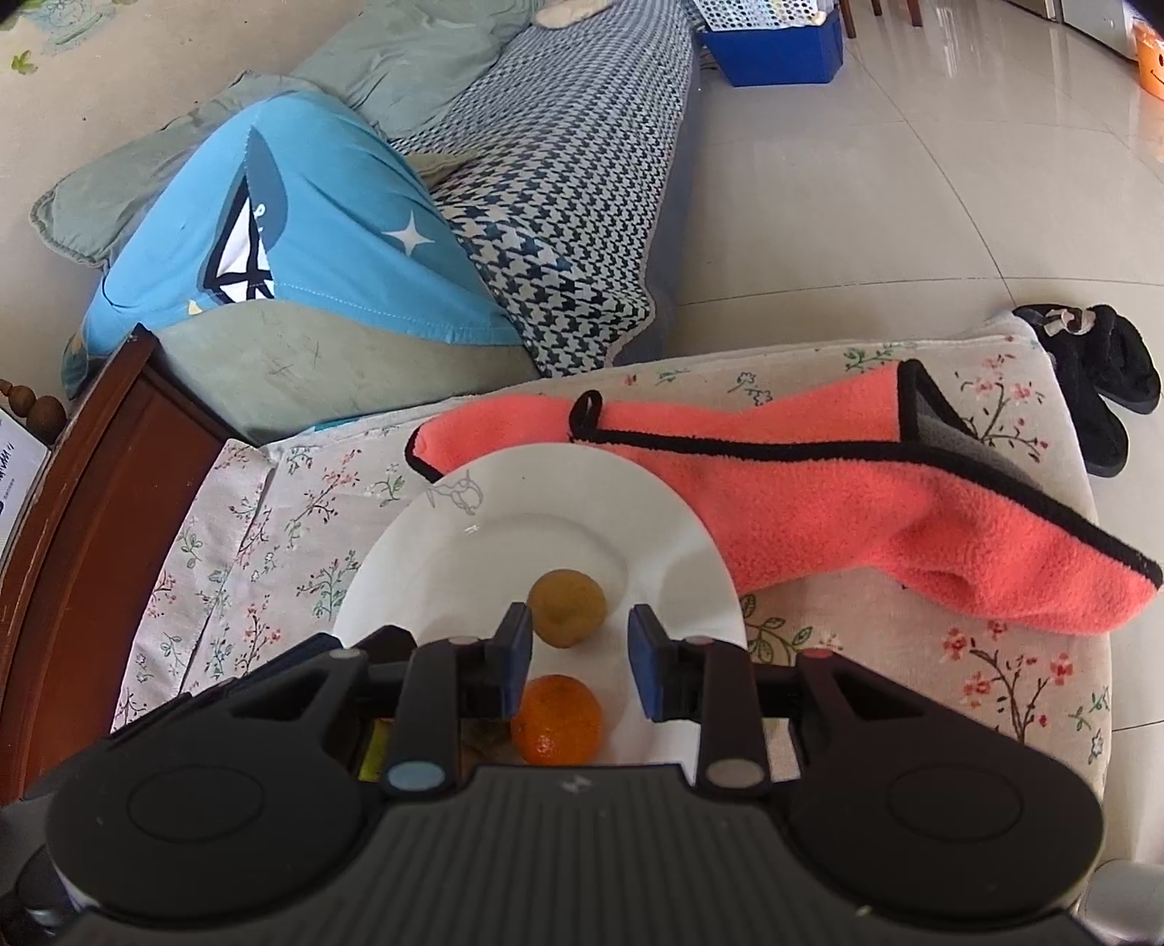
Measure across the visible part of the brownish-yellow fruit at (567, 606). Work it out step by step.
Real size ≈ 2.9 cm
Edges: (553, 571), (581, 642)
Size in pixels = √((581 - 553)² + (642 - 571)²) = 76 px
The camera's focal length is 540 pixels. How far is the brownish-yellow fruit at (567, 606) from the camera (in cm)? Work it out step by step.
Depth = focal length · real size / size in pixels = 540 · 2.9 / 76 = 20.6 cm
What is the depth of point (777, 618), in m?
0.19
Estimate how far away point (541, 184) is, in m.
0.43
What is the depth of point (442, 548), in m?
0.25
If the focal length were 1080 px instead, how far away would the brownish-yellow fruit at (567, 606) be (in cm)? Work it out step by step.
Depth = focal length · real size / size in pixels = 1080 · 2.9 / 76 = 41.2 cm
